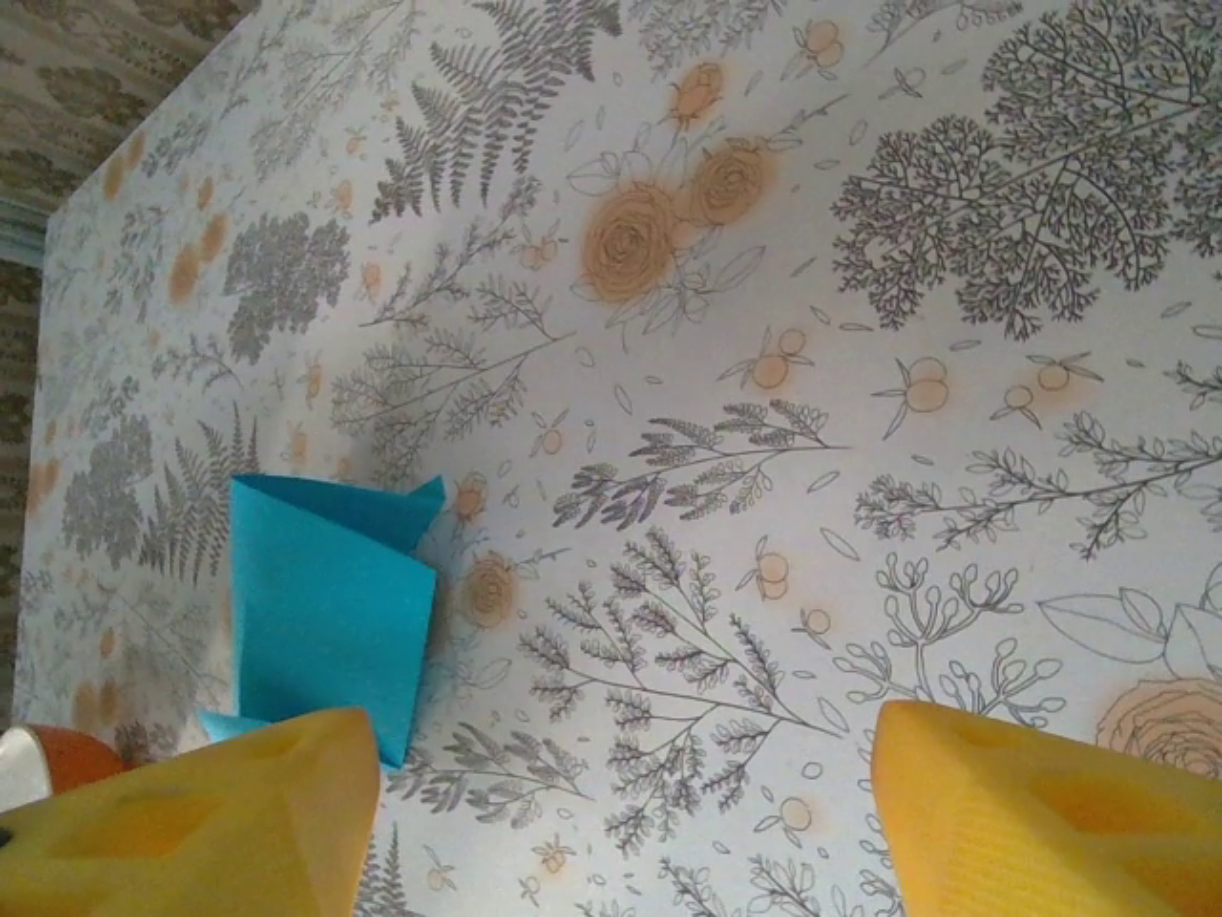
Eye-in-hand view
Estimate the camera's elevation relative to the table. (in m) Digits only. 0.211
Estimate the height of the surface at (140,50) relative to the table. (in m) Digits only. 0.020
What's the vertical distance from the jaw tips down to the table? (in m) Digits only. 0.131
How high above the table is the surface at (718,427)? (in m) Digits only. 0.000
